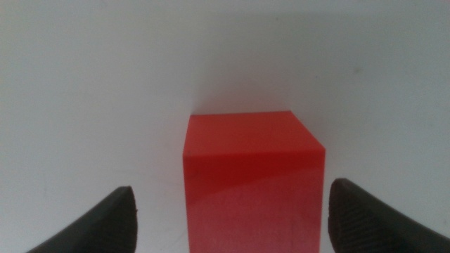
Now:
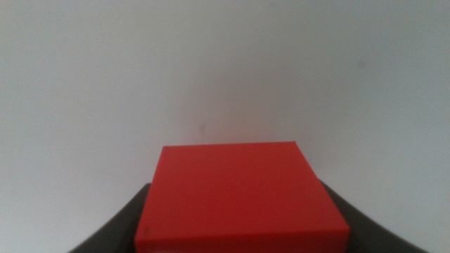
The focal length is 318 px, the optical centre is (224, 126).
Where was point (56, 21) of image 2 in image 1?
[97, 34]
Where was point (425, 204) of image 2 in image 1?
[422, 196]
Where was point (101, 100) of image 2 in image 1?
[133, 102]
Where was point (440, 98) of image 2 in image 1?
[432, 99]
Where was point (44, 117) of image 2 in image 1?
[83, 117]
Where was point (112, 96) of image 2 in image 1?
[142, 98]
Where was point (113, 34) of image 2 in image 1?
[145, 44]
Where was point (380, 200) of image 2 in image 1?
[380, 193]
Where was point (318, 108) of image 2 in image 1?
[323, 108]
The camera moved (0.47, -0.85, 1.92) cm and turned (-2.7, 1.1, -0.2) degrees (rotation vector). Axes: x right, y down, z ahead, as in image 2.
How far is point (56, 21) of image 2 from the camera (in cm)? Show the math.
Same point in image 1: (97, 34)
Lens distortion: small
With the camera's turn undone = (97, 34) rotated by (2.7, -1.1, 0.2) degrees = (88, 16)
Disparity in x = 88 - 56 = 32 px
Pixels from centre = 88 - 224 = -136 px
Depth = (focal length × move right - pixels from centre × move ahead) / disparity = (318 × 0.47 - (-136) × 1.92) / 32 = (149.46 - (-261.12)) / 32 = 410.58 / 32 = 12.8 cm
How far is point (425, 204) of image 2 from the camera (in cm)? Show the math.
Same point in image 1: (422, 196)
Lens distortion: small
With the camera's turn undone = (422, 196) rotated by (2.7, -1.1, 0.2) degrees = (412, 180)
Disparity in y = 180 - 204 = -24 px
Pixels from centre = 180 - 126 = 54 px
Depth = (focal length × move down - pixels from centre × move ahead) / disparity = (318 × (-0.85) - 54 × 1.92) / (-24) = (-270.3 - 103.68) / (-24) = -373.98 / (-24) = 15.6 cm
